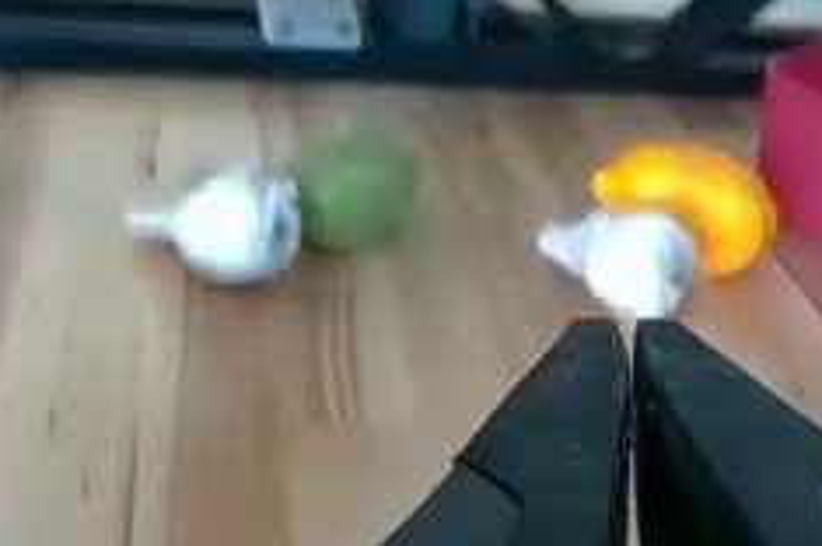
Query: How broad is the garlic bulb located at (232, 222)?
Result: Best guess: 0.037 m.
